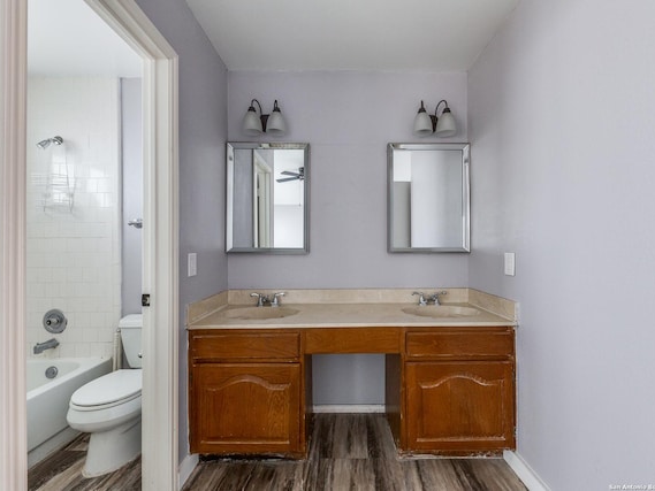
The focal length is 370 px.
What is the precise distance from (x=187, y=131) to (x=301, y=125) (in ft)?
2.74

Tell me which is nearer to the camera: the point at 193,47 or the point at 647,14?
the point at 647,14

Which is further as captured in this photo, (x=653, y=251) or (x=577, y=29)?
(x=577, y=29)

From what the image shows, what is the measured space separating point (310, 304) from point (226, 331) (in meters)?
0.69

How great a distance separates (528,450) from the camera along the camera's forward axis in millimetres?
1741

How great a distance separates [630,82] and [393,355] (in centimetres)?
164

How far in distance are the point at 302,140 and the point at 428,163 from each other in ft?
2.84

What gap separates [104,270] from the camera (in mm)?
2657

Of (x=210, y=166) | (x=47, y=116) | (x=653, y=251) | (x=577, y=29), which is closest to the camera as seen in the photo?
(x=653, y=251)

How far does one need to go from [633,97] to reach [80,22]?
2583 millimetres

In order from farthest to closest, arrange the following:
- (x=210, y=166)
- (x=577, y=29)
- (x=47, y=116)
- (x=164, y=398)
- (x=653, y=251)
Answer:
(x=47, y=116) → (x=210, y=166) → (x=164, y=398) → (x=577, y=29) → (x=653, y=251)

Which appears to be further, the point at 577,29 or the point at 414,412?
the point at 414,412

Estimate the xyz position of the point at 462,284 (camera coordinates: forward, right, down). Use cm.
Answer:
(249, 91, 26)

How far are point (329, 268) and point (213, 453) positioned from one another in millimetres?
1231

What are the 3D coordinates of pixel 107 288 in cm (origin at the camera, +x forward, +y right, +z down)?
(265, -152, 30)

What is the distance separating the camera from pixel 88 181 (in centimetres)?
267

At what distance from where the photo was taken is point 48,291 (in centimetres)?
267

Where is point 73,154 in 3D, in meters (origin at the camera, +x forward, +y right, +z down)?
(2.67, -1.77, -0.63)

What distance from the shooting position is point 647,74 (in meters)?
1.06

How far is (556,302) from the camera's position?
153cm

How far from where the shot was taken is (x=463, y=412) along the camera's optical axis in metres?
1.88

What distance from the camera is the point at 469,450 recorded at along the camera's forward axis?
188cm

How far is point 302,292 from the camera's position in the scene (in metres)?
2.49
